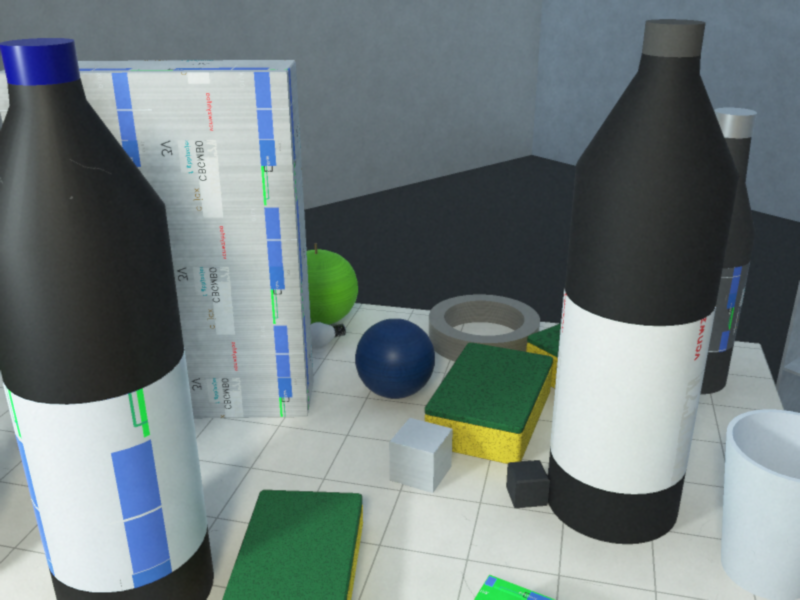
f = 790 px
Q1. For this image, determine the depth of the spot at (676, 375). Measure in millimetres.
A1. 454 mm

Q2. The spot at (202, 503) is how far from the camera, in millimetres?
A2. 448 mm

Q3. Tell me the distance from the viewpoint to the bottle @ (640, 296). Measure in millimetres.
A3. 433 mm

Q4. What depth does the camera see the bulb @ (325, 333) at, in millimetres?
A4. 734 mm

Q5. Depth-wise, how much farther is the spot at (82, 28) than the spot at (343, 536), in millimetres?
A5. 2293 mm

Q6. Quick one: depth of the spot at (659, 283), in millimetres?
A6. 428 mm

